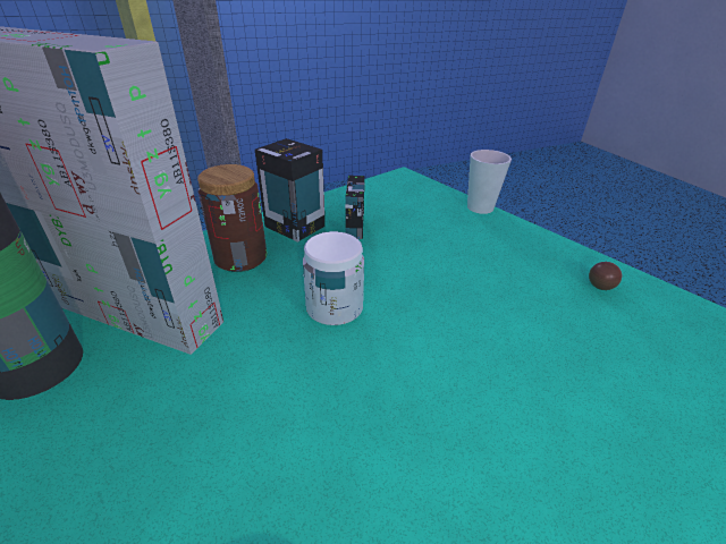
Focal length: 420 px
Tell me how far into the scene the ball @ (605, 275) sits, measured from the camera. [cm] -> Approx. 55.7 cm.
Please tell me whether the jar @ (334, 278) or the box @ (292, 187) is farther from the camera. -> The box.
Depth estimate for the spot at pixel (55, 280), please. [cm] -> Approx. 49.3 cm.
Report the depth value at the cup @ (486, 179). [cm] -> Approx. 71.3 cm.
How far is the spot at pixel (251, 51) from where the picture was taken in cm? -> Approx. 239.7 cm.
how much further back is the spot at pixel (520, 211) compared to the spot at pixel (15, 160)
[cm] -> Approx. 237.3 cm.
